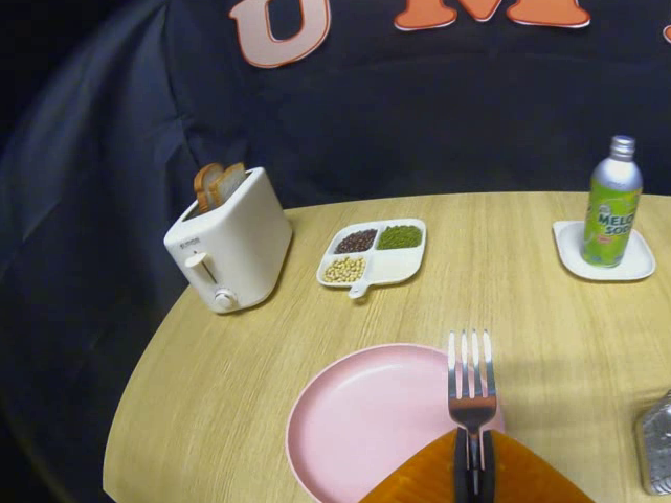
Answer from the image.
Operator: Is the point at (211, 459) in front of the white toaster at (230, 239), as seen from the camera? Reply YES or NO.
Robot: YES
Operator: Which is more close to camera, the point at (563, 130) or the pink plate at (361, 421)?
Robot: the pink plate at (361, 421)
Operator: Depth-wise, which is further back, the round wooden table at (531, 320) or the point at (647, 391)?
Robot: the round wooden table at (531, 320)
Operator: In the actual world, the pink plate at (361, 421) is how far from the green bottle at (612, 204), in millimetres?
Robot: approx. 376 mm
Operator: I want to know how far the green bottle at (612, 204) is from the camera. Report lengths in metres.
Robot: approx. 0.282 m
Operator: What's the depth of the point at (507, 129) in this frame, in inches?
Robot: approx. 22.0 in
